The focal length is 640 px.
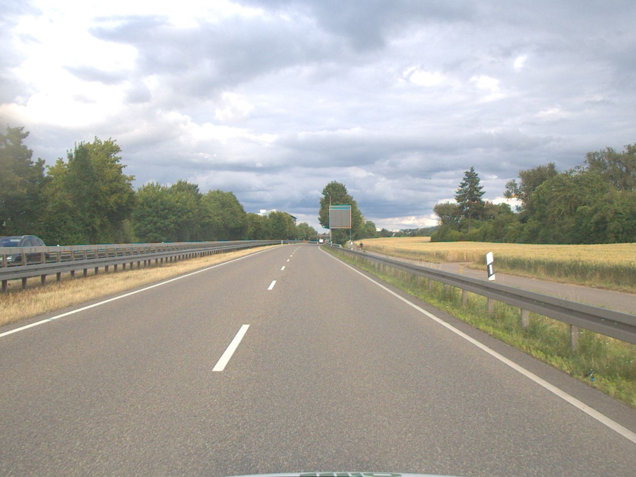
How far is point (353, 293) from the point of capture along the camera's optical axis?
18.5m

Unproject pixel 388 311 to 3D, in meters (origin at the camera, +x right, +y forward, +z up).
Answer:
(1.51, 13.67, -1.49)

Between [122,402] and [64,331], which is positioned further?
[64,331]

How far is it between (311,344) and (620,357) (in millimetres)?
4103

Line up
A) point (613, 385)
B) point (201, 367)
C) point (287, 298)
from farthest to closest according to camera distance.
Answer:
point (287, 298) → point (201, 367) → point (613, 385)

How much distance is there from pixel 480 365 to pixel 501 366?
0.24 m

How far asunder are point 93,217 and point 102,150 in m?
6.42

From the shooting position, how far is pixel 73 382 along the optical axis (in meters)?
6.75

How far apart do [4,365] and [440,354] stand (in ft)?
17.9

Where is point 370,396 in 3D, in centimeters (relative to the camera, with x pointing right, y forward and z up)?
(52, 633, -148)

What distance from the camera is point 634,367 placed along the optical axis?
744 centimetres

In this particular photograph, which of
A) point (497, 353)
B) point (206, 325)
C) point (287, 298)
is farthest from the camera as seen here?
point (287, 298)

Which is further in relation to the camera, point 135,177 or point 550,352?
point 135,177

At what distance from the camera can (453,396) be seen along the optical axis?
6.37 meters

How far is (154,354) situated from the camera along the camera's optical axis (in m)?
8.48

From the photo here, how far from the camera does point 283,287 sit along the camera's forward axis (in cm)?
2005

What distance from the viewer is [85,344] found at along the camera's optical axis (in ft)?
30.1

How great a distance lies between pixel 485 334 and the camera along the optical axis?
10.6 m

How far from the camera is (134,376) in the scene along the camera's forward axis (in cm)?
716

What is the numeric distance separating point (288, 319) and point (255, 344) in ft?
9.67

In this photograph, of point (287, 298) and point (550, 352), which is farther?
point (287, 298)

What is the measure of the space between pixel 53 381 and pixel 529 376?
5.23 m

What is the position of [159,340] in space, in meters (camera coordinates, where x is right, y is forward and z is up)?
(-2.36, 9.54, -1.44)
